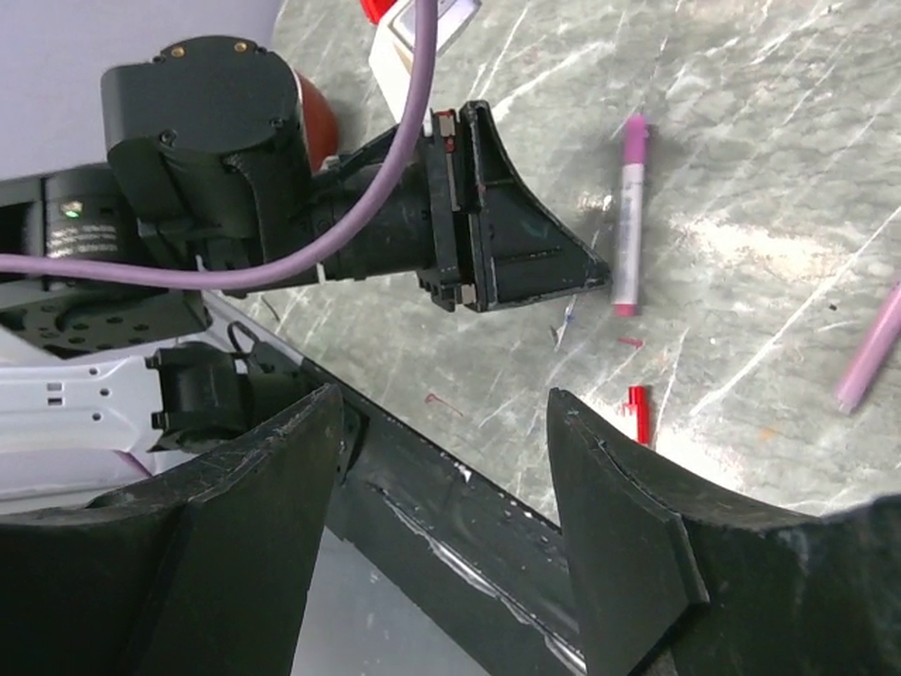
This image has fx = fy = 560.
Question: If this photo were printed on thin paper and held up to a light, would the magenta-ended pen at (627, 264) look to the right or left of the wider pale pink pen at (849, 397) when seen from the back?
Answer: right

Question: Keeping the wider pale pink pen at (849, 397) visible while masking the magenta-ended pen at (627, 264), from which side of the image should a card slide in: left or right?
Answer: left

